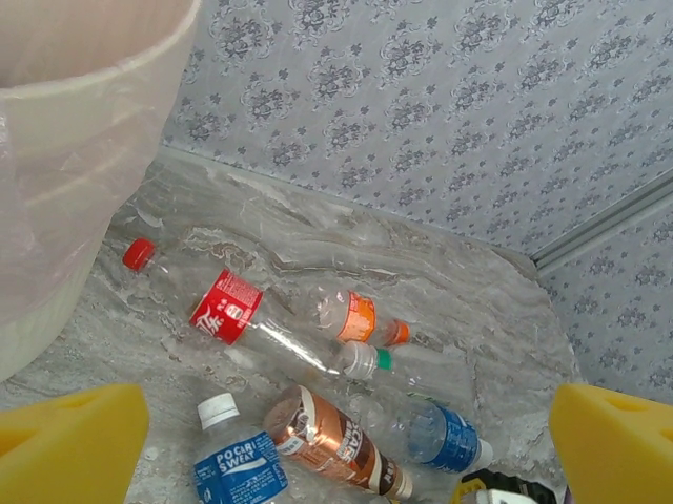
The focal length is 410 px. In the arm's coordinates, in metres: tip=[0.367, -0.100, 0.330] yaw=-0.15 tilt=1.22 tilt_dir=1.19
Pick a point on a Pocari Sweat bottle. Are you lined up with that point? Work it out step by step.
Pocari Sweat bottle: at (240, 467)
Going straight down, the gripper lands: below the image
Offset right in the image: about 0.063 m
Offset up in the image: about 0.044 m
Image right, in the arm's axes = (cos(yaw), sin(yaw)) = (cos(-0.15), sin(-0.15)) = (0.989, -0.149)
Image up, in the arm's axes = (-sin(yaw), cos(yaw)) = (0.149, 0.989)
Move = offset right * image right + offset up * image up = 0.063 * (0.989, -0.149) + 0.044 * (0.149, 0.989) = (0.069, 0.034) m
Goal = tip + move = (0.367, -0.100) + (0.069, 0.034) = (0.436, -0.066) m
Length of the move = sqrt(0.069^2 + 0.034^2) = 0.077 m
Lined up (within 0.02 m)? 0.077 >= 0.02, so no
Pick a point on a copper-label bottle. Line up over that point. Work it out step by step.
Copper-label bottle: at (331, 441)
Going straight down, the gripper lands: below the image
Offset right in the image: about 0.143 m
Offset up in the image: about 0.075 m
Image right, in the arm's axes = (cos(yaw), sin(yaw)) = (cos(-0.15), sin(-0.15)) = (0.989, -0.149)
Image up, in the arm's axes = (-sin(yaw), cos(yaw)) = (0.149, 0.989)
Move = offset right * image right + offset up * image up = 0.143 * (0.989, -0.149) + 0.075 * (0.149, 0.989) = (0.153, 0.053) m
Goal = tip + move = (0.367, -0.100) + (0.153, 0.053) = (0.520, -0.047) m
Length of the move = sqrt(0.153^2 + 0.053^2) = 0.162 m
Lined up before moving (within 0.02 m)? 0.162 >= 0.02, so no
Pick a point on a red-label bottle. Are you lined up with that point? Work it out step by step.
Red-label bottle: at (226, 307)
Going straight down, the gripper lands: below the image
Offset right in the image: about 0.026 m
Offset up in the image: about 0.173 m
Image right, in the arm's axes = (cos(yaw), sin(yaw)) = (cos(-0.15), sin(-0.15)) = (0.989, -0.149)
Image up, in the arm's axes = (-sin(yaw), cos(yaw)) = (0.149, 0.989)
Move = offset right * image right + offset up * image up = 0.026 * (0.989, -0.149) + 0.173 * (0.149, 0.989) = (0.051, 0.167) m
Goal = tip + move = (0.367, -0.100) + (0.051, 0.167) = (0.418, 0.067) m
Length of the move = sqrt(0.051^2 + 0.167^2) = 0.175 m
Lined up (within 0.02 m)? 0.175 >= 0.02, so no
